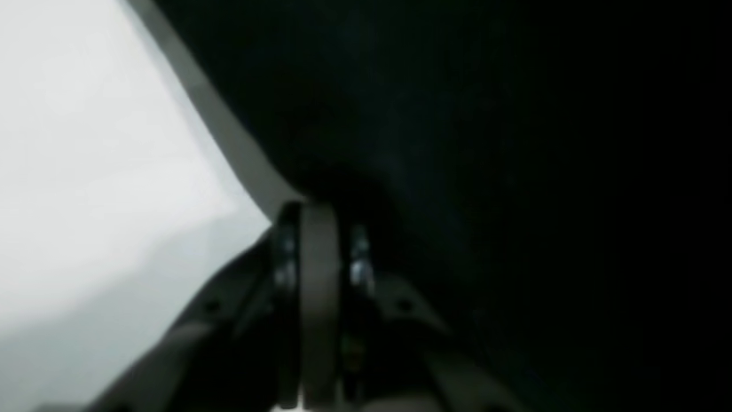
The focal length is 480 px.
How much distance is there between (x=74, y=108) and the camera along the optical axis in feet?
0.366

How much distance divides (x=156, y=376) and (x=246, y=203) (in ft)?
0.206

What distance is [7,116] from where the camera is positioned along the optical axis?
0.108m

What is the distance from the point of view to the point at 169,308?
0.117 metres

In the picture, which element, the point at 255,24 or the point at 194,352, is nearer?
the point at 194,352

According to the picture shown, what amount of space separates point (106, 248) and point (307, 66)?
0.226 feet

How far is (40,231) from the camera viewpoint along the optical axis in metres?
0.108

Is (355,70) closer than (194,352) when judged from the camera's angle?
No

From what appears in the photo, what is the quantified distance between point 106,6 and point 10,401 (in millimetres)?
100

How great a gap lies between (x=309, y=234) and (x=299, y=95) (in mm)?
46

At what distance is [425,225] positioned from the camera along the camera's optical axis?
0.138 metres

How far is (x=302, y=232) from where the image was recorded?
0.101m

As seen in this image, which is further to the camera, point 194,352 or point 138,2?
point 138,2

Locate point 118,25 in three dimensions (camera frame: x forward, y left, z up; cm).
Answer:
(11.4, 6.0, 4.4)

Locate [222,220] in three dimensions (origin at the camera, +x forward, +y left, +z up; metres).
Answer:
(0.121, 0.037, -0.004)

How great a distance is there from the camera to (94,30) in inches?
4.42

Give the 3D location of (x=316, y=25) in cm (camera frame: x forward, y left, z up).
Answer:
(12.7, 1.3, 4.7)

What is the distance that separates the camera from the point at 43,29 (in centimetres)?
10.9

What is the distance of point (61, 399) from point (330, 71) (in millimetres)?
108

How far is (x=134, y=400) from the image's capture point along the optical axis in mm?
61
